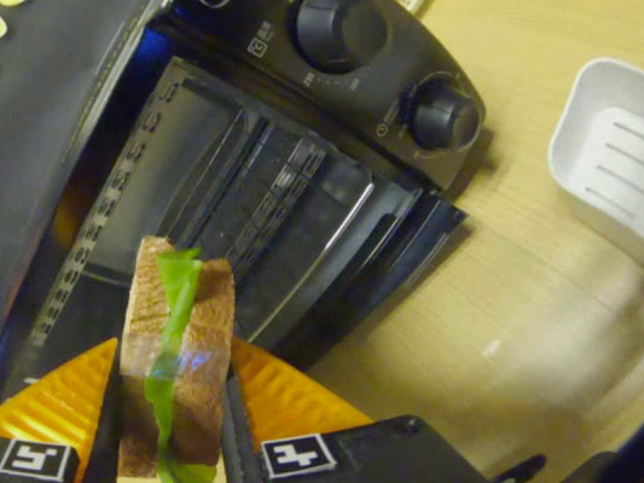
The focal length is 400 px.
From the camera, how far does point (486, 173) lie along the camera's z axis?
227 mm

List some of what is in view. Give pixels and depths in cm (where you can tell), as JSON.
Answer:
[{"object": "sandwich", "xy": [175, 348], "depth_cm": 11.1}, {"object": "electric oven", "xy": [230, 141]}]

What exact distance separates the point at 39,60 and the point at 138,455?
54.3 cm

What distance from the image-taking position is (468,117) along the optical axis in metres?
0.157

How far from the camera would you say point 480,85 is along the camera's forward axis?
0.789 ft

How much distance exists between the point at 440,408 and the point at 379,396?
4.6cm

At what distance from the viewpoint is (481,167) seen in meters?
0.230

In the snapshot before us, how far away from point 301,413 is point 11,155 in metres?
0.553

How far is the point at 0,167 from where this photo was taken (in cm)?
39.5

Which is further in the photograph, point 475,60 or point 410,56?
point 475,60

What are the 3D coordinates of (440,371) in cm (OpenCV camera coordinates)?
(7.7, 8.5, 20.8)

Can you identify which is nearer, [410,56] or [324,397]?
[324,397]

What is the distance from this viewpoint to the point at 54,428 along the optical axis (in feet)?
0.223

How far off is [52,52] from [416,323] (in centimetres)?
54.7

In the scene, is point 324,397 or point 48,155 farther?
point 48,155

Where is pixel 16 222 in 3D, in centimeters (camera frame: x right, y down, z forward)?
(-45.3, -1.9, 44.6)

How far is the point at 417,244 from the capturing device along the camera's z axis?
0.704ft

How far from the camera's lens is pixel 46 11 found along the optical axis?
326 millimetres
